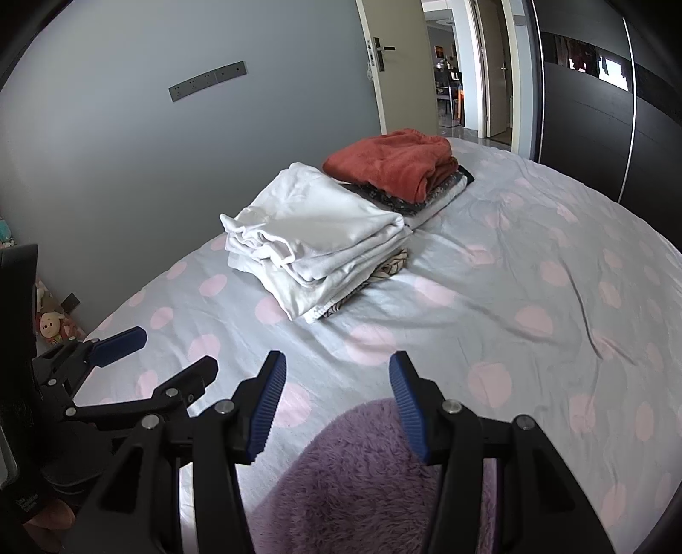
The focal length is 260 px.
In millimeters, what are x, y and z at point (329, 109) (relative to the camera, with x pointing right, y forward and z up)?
(-57, 1433, 1184)

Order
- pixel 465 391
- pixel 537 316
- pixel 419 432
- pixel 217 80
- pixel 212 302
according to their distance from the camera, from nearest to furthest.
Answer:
pixel 419 432, pixel 465 391, pixel 537 316, pixel 212 302, pixel 217 80

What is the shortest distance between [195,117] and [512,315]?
1567 mm

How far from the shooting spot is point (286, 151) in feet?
4.744

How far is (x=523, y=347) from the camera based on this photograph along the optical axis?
0.317 metres

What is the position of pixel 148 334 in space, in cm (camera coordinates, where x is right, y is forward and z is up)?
(-41.3, 46.2, -9.4)

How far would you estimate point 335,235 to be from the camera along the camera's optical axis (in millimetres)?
361

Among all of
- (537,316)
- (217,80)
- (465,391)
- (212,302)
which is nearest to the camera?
(465,391)

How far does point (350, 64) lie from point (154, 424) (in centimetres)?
200.7

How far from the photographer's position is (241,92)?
1085mm

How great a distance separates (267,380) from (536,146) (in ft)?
7.000

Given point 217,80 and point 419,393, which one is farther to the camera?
point 217,80

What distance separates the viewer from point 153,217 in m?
1.177

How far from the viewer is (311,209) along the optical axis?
431 mm

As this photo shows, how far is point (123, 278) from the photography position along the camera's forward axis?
1237mm

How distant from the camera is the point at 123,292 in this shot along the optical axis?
1271mm

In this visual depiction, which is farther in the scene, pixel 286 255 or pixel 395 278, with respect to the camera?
pixel 395 278

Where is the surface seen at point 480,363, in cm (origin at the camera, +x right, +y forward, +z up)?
(19.0, 30.8, -9.7)

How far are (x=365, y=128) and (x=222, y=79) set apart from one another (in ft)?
3.481

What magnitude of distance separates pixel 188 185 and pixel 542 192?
160.8 centimetres

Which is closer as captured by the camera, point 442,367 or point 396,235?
point 442,367

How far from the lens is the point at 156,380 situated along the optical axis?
0.375m

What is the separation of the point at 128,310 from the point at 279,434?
0.558m
